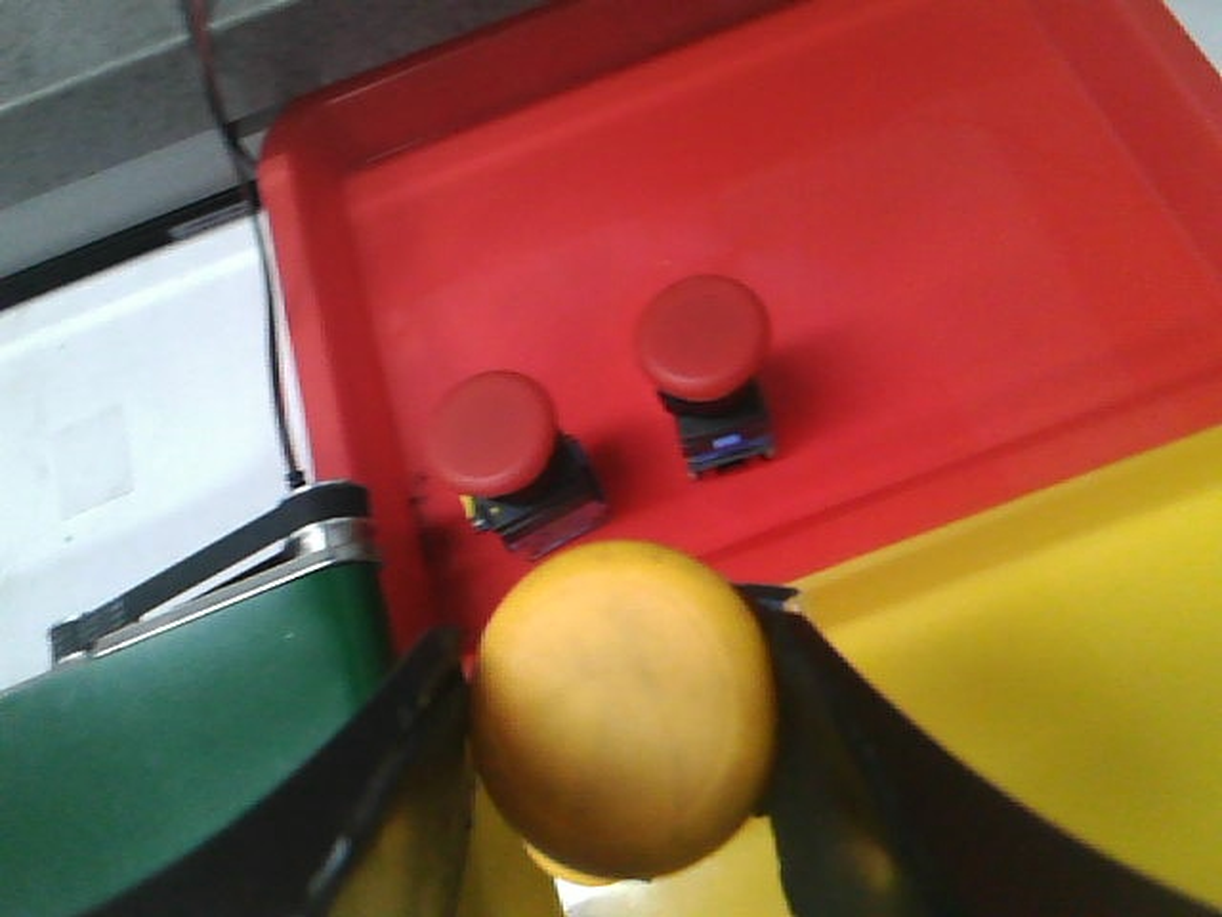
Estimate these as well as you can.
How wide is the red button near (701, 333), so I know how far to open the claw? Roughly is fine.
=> Close to 4 centimeters.
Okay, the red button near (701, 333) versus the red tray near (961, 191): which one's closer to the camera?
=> The closer one is the red button.
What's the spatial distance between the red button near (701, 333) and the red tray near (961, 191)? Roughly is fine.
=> Close to 15 centimeters.
